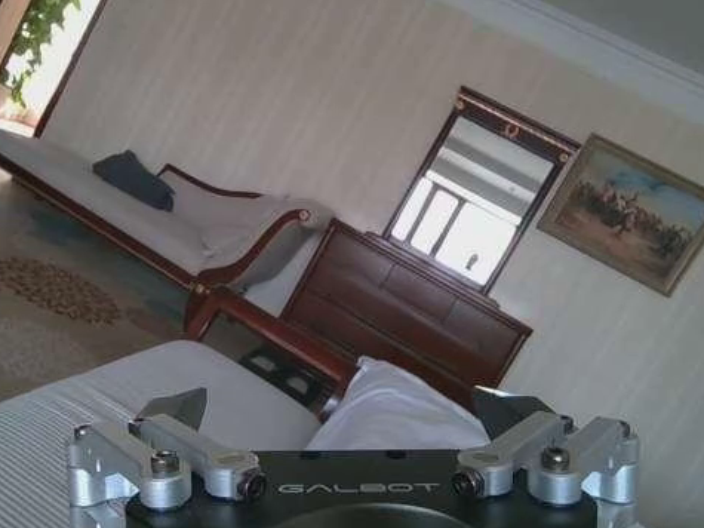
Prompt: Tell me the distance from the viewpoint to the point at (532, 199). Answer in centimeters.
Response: Close to 333.2 centimeters.

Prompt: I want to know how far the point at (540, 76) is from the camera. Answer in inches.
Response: I'd say 132.0 inches.

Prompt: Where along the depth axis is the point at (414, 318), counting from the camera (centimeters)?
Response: It's about 298.8 centimeters away.

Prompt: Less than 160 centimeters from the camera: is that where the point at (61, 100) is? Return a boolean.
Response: false

